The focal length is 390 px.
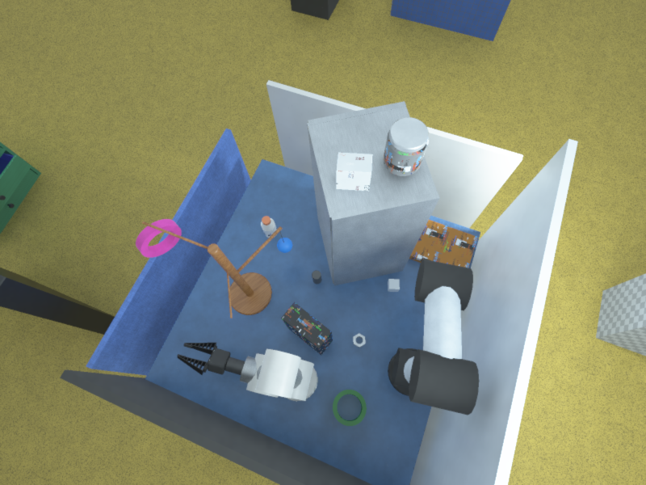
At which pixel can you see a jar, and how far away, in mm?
[405, 146], 809 mm

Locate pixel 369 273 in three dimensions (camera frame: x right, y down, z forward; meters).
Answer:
(0.157, 0.105, 1.330)

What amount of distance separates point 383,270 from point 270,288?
39.3 centimetres

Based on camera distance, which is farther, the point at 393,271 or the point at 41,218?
the point at 41,218

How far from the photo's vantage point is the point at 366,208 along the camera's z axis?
34.59 inches

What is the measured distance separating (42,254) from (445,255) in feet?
7.105

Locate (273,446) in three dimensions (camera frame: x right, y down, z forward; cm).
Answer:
(-13.7, 56.2, 108.3)

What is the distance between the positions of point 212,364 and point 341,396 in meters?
0.398

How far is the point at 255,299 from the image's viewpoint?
135.7 centimetres

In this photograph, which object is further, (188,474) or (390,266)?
(188,474)

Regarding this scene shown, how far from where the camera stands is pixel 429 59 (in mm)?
2624

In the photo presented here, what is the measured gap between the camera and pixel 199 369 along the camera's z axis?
1109 millimetres

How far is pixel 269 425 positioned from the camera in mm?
1222

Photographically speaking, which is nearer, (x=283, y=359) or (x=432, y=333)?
(x=432, y=333)

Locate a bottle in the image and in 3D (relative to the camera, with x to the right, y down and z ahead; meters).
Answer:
(268, 225), at (-0.191, -0.058, 1.375)

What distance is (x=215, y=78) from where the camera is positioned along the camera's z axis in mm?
2628

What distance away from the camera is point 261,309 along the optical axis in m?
1.344

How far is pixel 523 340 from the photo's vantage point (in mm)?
769

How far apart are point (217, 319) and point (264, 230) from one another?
0.347m
